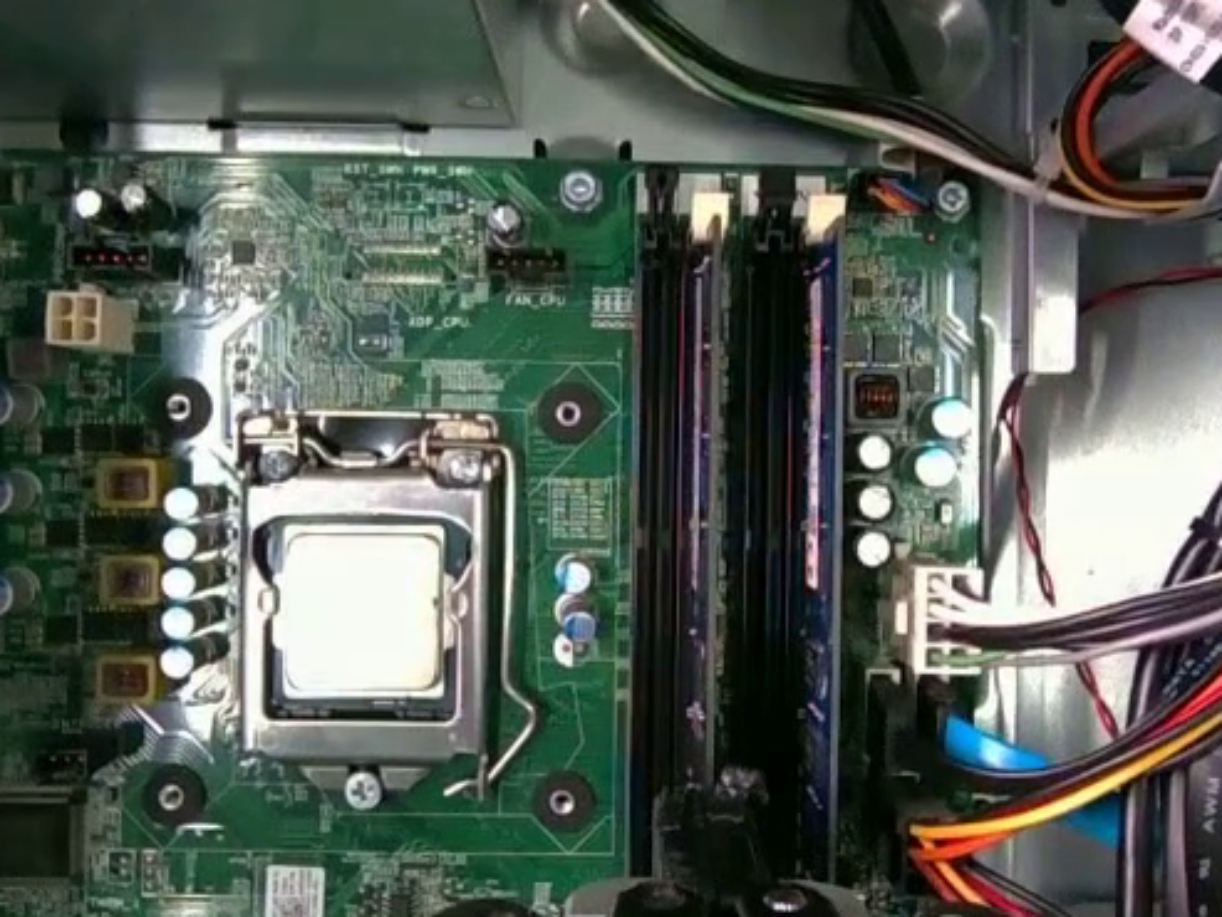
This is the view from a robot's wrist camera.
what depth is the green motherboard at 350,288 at 8 inches.
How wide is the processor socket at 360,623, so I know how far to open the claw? 2 inches.
